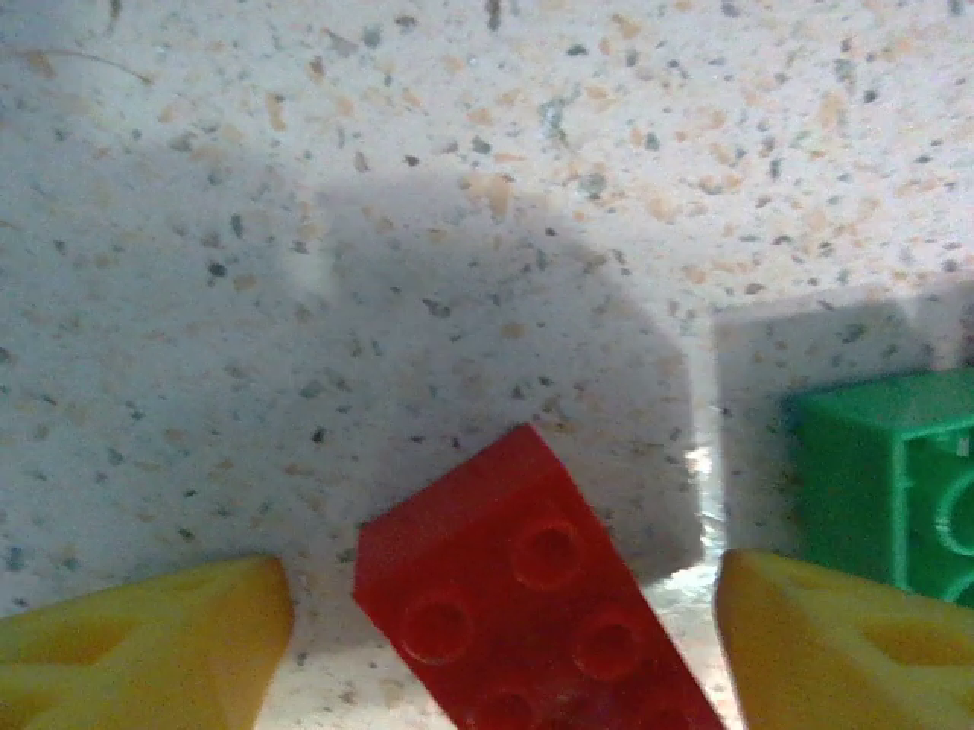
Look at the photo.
Would the left-right distance between the red lego at (495,581) and the green plastic brick at (884,455) start shrinking if the red lego at (495,581) rolled toward the right of the picture?
=> yes
After trading the spots of the green plastic brick at (884,455) and the red lego at (495,581), which way would the green plastic brick at (884,455) have moved in the picture, left or right?
=> left
